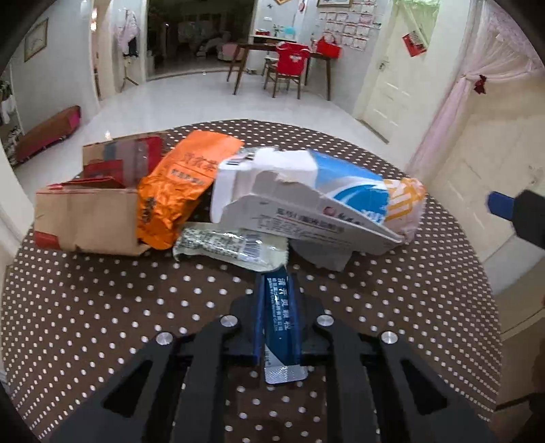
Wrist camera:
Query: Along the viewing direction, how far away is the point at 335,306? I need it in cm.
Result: 12.0 cm
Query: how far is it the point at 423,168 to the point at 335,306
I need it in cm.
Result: 173.8 cm
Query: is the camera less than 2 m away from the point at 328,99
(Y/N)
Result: N
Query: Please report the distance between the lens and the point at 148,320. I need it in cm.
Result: 9.3 cm
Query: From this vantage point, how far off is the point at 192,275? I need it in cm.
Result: 11.7 cm
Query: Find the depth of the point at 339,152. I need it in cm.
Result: 23.2 cm
